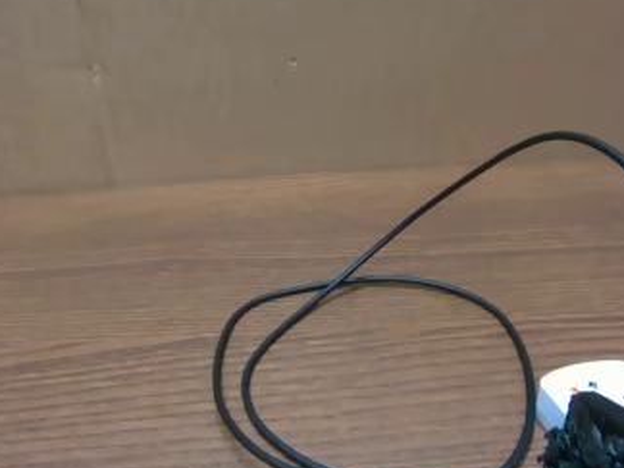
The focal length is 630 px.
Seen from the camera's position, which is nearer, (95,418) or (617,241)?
(95,418)

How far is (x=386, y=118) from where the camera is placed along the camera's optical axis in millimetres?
618

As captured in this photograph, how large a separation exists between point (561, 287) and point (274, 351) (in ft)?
0.67

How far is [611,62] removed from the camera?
60.3 cm

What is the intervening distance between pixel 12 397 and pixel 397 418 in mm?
225

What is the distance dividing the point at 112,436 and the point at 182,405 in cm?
4.1

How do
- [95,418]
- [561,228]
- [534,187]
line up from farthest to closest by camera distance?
1. [534,187]
2. [561,228]
3. [95,418]

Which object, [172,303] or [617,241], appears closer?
[172,303]

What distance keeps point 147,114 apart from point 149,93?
2.2 centimetres

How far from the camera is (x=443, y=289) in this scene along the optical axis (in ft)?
1.47

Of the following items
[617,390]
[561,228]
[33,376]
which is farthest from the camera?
[561,228]

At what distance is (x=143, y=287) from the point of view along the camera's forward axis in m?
0.46

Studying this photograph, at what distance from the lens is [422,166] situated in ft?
2.10

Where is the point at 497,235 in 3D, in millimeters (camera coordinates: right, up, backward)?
(147, -1, -513)

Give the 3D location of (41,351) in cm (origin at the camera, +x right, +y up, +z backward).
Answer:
(-17.9, -7.8, -40.3)

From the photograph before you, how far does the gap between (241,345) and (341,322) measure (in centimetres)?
6.8

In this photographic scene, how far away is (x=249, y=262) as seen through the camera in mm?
490

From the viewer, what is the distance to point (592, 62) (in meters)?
0.60

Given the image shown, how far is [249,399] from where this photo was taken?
1.170 feet

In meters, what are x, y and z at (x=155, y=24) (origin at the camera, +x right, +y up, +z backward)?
(-0.148, 0.197, -0.565)

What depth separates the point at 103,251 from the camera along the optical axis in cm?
51.6

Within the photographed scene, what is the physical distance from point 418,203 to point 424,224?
38 mm

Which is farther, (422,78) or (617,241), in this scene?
(422,78)
